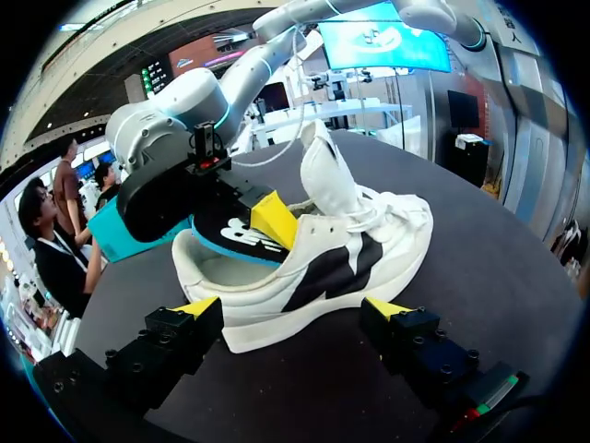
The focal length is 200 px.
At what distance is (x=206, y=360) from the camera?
0.157 m

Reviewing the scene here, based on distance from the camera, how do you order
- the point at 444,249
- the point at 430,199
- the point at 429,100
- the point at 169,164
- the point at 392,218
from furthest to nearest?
the point at 429,100, the point at 430,199, the point at 444,249, the point at 392,218, the point at 169,164

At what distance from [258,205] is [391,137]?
215.4 centimetres

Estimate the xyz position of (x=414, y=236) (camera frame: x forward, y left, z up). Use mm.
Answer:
(168, -121, -11)

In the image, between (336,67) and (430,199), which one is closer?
(430,199)

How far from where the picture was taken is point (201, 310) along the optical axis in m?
0.080

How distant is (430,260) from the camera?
0.650ft

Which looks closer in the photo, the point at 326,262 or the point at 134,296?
the point at 326,262

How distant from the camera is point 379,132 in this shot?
191.5 centimetres

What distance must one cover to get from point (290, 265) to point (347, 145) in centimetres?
63.7

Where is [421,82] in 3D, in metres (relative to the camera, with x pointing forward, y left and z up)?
(1.055, -1.107, 1.234)

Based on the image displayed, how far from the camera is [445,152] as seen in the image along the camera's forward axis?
1.351 m

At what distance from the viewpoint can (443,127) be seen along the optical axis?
1.202m

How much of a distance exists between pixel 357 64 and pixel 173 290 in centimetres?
177.1

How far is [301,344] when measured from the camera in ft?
0.531

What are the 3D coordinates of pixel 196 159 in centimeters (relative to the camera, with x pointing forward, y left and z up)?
(14.2, 8.0, 5.6)

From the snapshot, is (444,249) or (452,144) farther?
(452,144)

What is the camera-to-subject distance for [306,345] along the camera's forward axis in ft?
0.525

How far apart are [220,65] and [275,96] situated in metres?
2.544

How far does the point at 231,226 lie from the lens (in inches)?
5.82

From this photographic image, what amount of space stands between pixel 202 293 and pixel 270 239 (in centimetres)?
6.7

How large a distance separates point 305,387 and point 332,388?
0.023 metres

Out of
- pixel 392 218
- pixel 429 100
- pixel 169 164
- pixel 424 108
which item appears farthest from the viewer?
pixel 424 108
